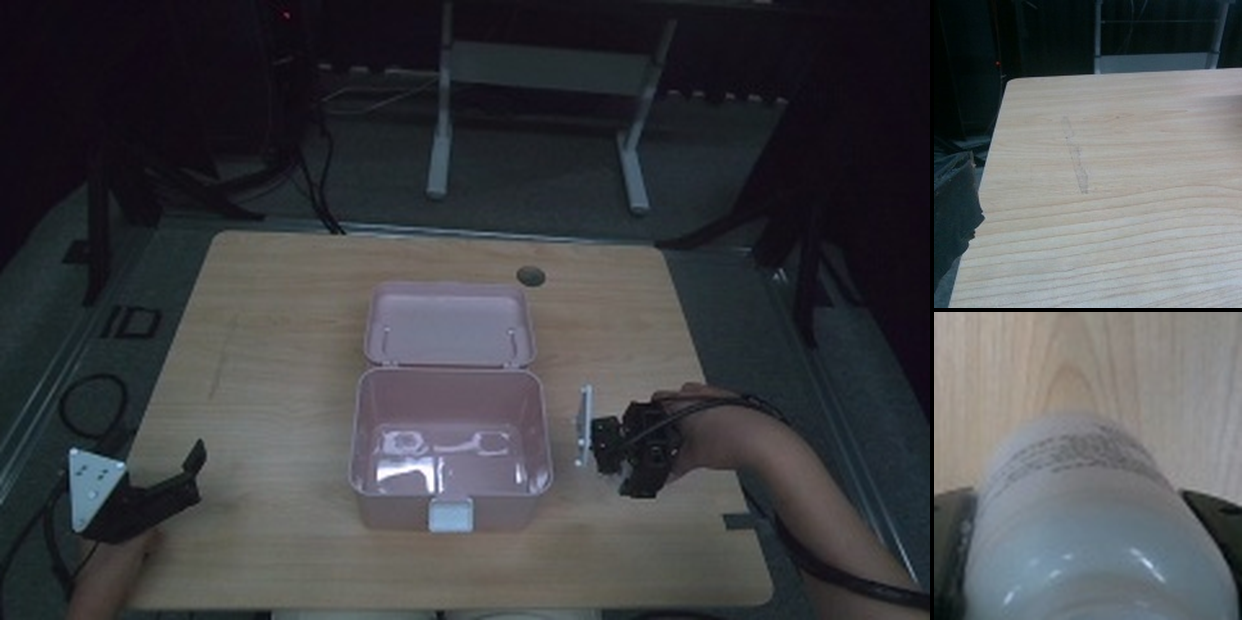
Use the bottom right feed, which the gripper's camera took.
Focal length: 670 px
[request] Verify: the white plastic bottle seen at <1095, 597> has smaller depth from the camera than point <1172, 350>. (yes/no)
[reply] yes
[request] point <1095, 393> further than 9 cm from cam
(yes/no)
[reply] yes
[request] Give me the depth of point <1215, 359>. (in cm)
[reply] Depth: 19.2 cm.
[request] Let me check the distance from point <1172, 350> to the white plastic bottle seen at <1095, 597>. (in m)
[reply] ~0.131 m
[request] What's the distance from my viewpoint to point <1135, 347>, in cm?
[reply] Point <1135, 347> sits about 18.8 cm away.
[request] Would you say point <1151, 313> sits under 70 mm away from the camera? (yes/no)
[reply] no
